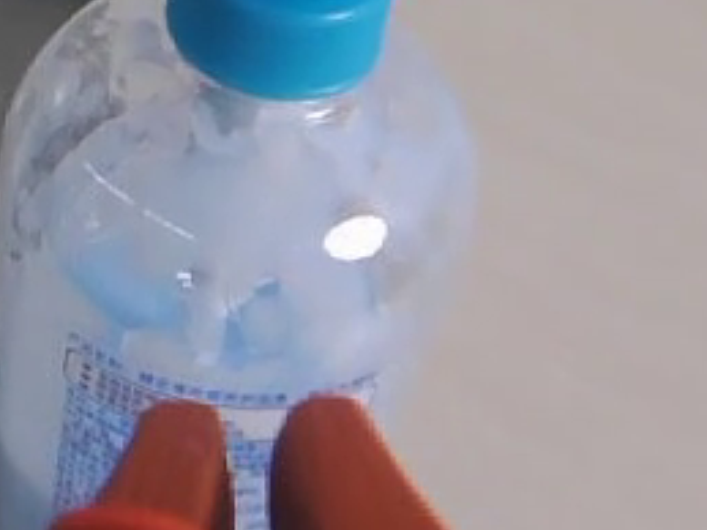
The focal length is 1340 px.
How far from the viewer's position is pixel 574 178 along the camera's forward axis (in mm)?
507

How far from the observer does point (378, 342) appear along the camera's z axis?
9.20 inches

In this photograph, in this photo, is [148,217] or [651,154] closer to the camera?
[148,217]

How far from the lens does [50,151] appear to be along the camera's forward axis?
0.736 ft

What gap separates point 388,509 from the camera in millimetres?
98

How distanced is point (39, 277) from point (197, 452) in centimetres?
13.2

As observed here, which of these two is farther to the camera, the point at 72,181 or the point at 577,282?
the point at 577,282

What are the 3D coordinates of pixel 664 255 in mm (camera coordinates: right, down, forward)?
(109, -4, 491)

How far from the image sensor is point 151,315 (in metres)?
0.22

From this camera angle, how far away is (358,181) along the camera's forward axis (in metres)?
0.22

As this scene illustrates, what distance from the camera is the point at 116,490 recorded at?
100mm

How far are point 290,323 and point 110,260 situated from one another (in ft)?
0.10

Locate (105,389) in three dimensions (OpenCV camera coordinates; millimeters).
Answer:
(-42, 21, 229)

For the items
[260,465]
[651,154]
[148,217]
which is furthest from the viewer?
[651,154]

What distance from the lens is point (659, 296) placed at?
0.48m

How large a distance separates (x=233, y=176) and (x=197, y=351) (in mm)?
30

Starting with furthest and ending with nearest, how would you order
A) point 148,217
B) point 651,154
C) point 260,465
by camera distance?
point 651,154 → point 260,465 → point 148,217

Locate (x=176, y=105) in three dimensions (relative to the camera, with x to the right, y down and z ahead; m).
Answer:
(-0.028, -0.026, 0.214)

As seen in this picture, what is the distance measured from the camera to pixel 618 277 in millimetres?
479

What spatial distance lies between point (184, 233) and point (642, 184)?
0.33 meters

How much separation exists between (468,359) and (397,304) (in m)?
0.21
